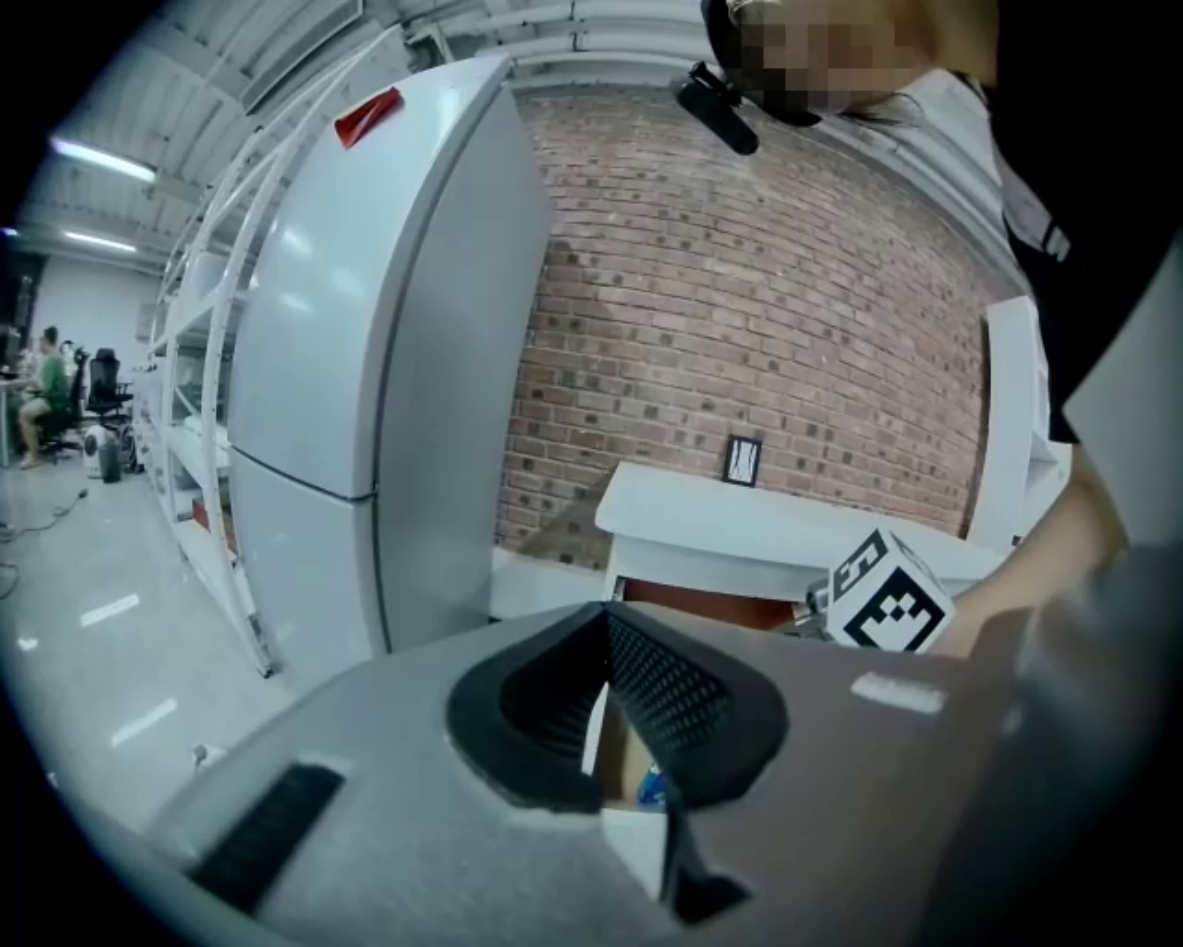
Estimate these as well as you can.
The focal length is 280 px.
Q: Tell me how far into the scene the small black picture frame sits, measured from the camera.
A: The small black picture frame sits about 32.0 inches away.
